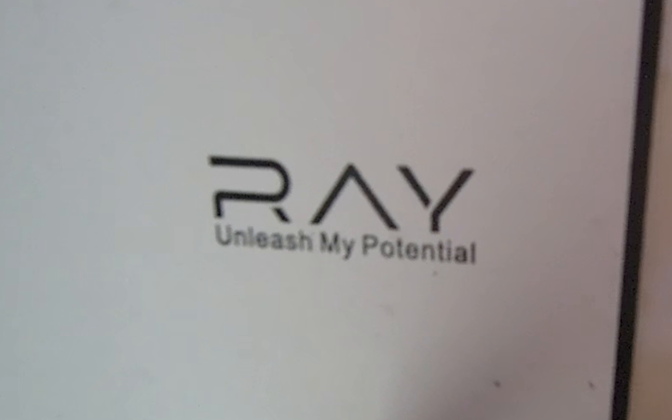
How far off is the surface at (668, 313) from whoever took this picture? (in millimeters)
Around 71 mm.
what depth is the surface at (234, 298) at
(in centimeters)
Around 9.7 cm.
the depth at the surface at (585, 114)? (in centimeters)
Around 7.0 cm.
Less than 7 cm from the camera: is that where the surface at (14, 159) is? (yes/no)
No.
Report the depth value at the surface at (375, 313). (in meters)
Around 0.089 m.
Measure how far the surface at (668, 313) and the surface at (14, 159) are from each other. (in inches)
Around 4.0 in.
